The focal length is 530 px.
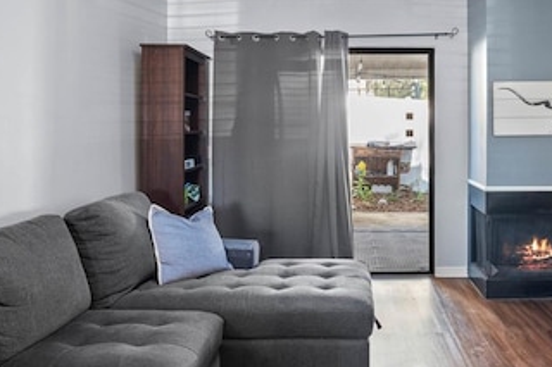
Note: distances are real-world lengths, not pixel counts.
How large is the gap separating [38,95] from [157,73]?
120 centimetres

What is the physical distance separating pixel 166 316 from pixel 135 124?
187cm

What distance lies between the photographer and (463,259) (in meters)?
4.47

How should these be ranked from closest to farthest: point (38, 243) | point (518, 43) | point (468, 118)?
point (38, 243), point (518, 43), point (468, 118)

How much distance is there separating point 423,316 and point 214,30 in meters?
2.87

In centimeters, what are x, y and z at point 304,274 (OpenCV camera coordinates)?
(18, 50, 302)

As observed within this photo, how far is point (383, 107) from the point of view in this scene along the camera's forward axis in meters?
4.53

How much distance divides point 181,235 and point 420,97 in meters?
2.47

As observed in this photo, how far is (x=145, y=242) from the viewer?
3.00 metres

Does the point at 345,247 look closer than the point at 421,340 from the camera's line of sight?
No

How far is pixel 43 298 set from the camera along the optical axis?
2.23 meters

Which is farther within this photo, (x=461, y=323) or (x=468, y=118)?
(x=468, y=118)

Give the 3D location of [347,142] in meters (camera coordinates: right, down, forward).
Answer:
(0.57, -0.33, 4.05)

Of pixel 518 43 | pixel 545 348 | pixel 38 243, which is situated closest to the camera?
pixel 38 243

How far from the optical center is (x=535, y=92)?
365cm

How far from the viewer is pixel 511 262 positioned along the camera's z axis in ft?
12.7

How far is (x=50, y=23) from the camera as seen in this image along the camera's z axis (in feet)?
9.36

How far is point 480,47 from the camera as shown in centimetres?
388

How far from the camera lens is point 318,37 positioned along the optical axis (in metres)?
4.04

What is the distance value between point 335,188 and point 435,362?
1568 mm

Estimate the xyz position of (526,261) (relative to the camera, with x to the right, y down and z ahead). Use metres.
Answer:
(1.92, 0.60, 3.85)

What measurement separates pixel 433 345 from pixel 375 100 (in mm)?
2217

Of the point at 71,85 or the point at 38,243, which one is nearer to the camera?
the point at 38,243
